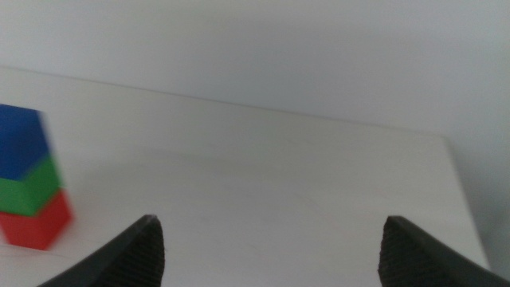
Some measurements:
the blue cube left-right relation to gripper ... left
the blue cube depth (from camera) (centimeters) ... 33.3
